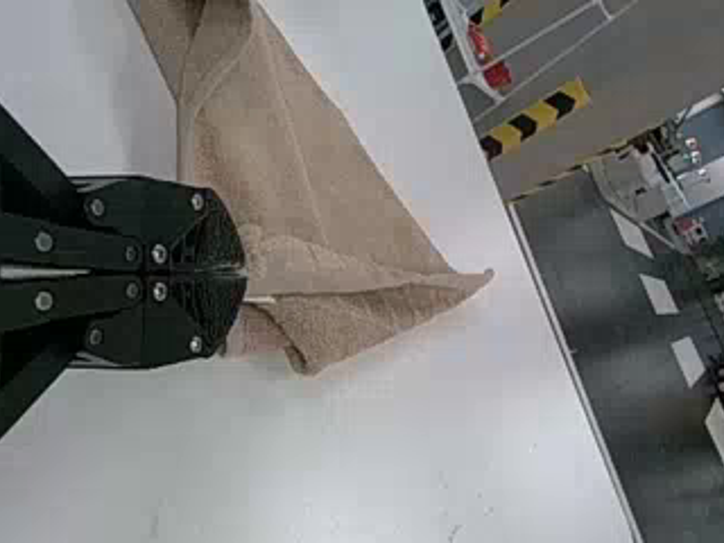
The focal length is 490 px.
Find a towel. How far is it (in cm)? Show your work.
Pixel: (297, 191)
Endpoints: (149, 45), (397, 333)
Size in the image = √((397 − 149)² + (333 − 45)²) = 380 px
Actual size ≈ 25.9 cm
Distance = focal length × actual size ÷ size in the image = 490 × 25.9 ÷ 380 = 33.4 cm
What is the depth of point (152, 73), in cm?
31.6
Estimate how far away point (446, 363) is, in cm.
41.6
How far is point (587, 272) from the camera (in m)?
4.304
